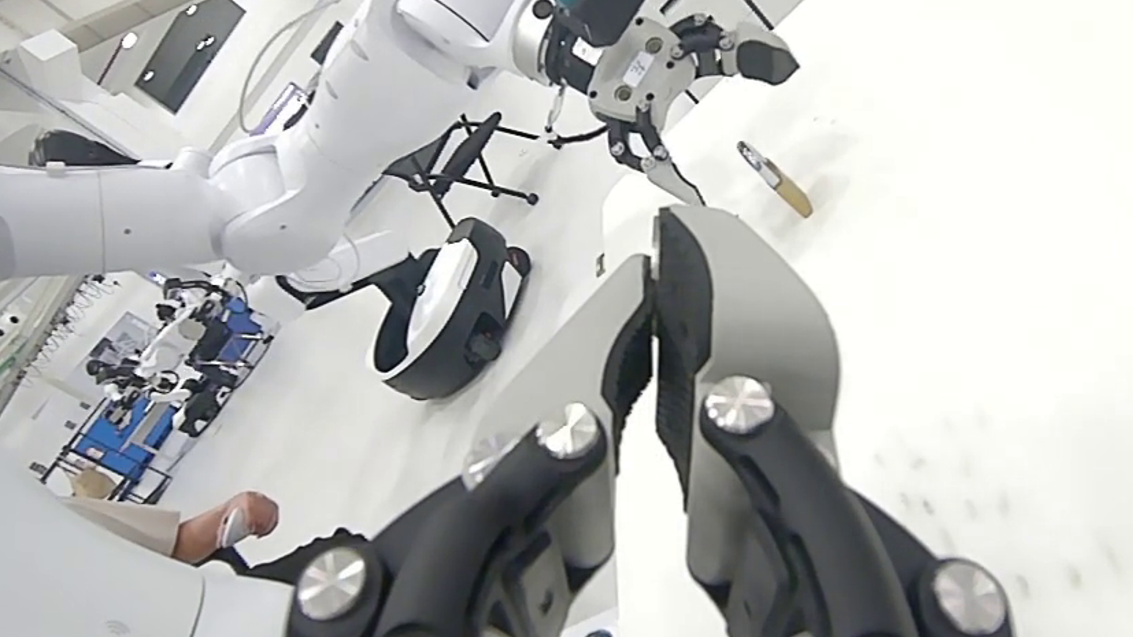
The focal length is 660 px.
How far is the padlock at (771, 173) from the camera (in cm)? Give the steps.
True span ~ 6.8 cm
Opposite edges: (741, 143), (812, 214)
Apparent span = sqrt((812 - 741)**2 + (214 - 143)**2) = 100 px
Depth = focal length * true span / apparent span = 660 * 6.8 / 100 = 44.9 cm
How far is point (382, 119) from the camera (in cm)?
51.5
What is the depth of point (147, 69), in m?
5.415
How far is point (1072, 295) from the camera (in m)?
0.268
